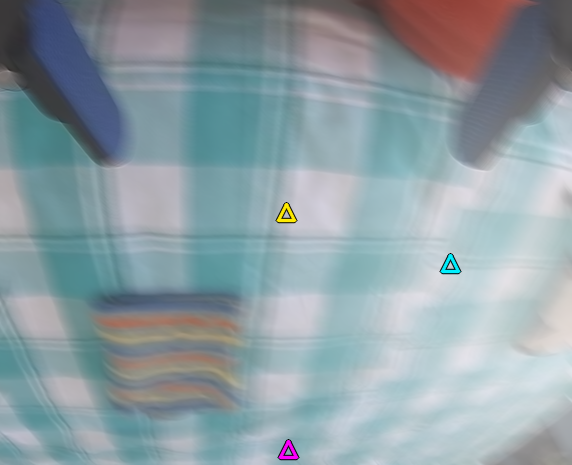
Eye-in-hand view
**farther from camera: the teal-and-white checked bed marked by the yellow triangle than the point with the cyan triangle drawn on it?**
no

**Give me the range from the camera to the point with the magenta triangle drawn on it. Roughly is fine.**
78 cm

